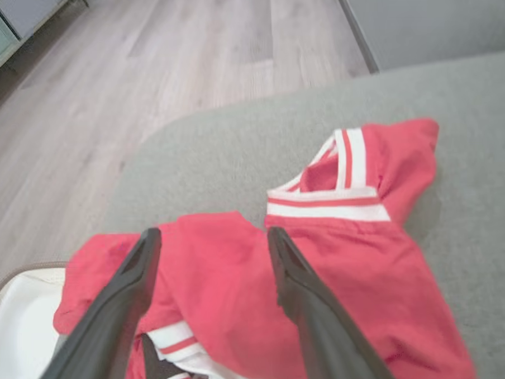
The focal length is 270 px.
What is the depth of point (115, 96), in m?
1.112
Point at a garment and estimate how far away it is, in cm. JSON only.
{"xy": [367, 183], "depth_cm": 15.3}
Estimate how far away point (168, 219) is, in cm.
23.1
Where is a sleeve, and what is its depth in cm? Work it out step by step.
Location: (402, 171)
Edge pixels: (373, 175), (435, 168)
Size in the image = sqrt((435 - 373)**2 + (175 - 168)**2) = 62 px
True size ~ 3.4 cm
Depth = focal length * true size / size in the image = 270 * 3.4 / 62 = 14.8 cm
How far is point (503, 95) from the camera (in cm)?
19.8
